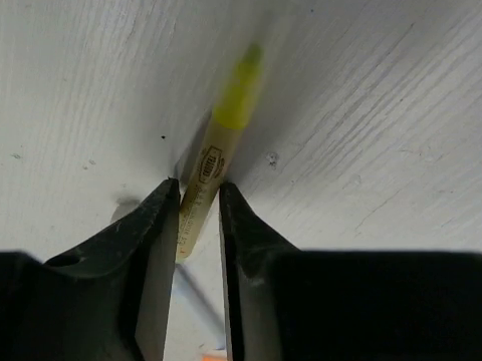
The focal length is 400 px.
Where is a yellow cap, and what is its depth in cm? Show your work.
Position in the image: (232, 111)
Opposite edges: (229, 79), (257, 93)
Apparent size = sqrt((257 - 229)**2 + (93 - 79)**2) = 31 px
True size ~ 1.0 cm
Distance = focal length * true size / apparent size = 400 * 1.0 / 31 = 12.9 cm
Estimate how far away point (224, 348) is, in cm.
25.1
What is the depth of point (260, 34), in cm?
11.0
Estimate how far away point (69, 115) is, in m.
0.146
